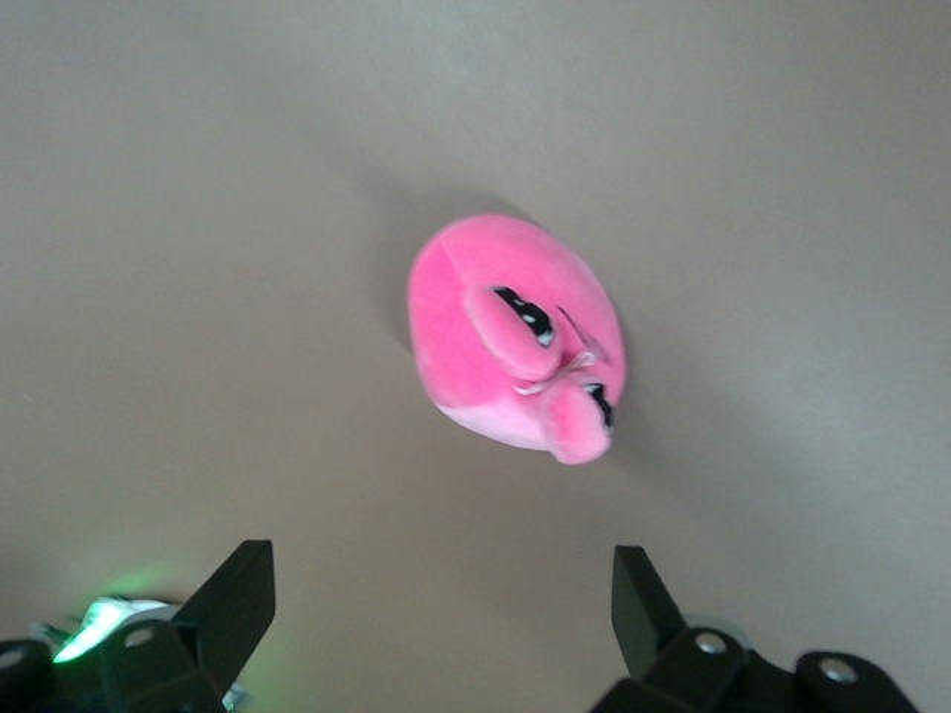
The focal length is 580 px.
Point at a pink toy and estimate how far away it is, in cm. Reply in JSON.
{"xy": [513, 323], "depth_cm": 30.9}
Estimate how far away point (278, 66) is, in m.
0.460
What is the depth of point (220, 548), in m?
0.591
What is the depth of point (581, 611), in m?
0.547
